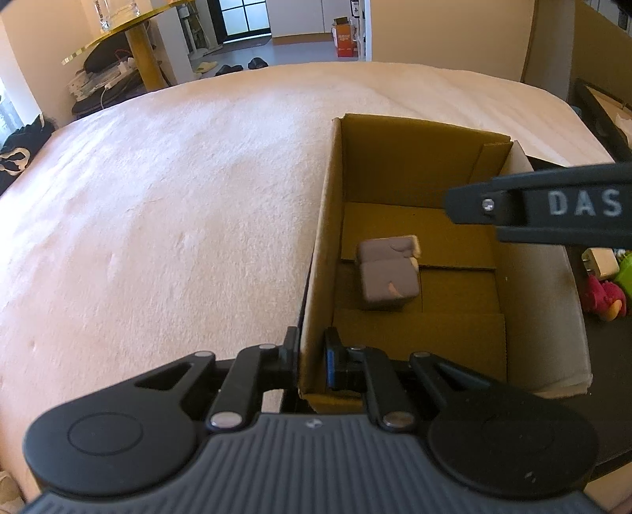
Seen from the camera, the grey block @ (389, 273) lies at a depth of 18.7 cm.
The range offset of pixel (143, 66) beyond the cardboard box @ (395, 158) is 50.4 cm.
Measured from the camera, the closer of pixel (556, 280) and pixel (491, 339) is pixel (556, 280).
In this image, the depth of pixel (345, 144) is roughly 21.5 cm.
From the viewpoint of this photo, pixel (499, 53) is 103.3 cm away.
